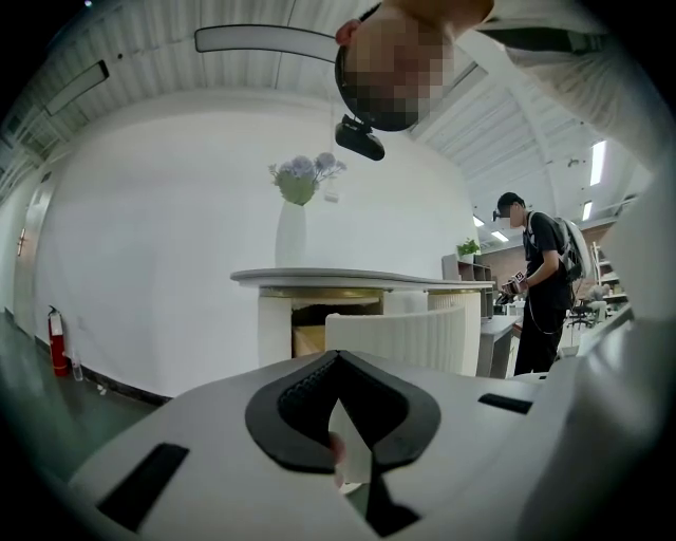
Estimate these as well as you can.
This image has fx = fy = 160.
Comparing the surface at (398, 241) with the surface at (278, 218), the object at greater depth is the surface at (398, 241).
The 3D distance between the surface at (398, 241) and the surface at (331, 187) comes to 24.3 inches.
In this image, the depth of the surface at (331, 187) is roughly 38.8 inches.
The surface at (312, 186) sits 14.0 inches from the camera.
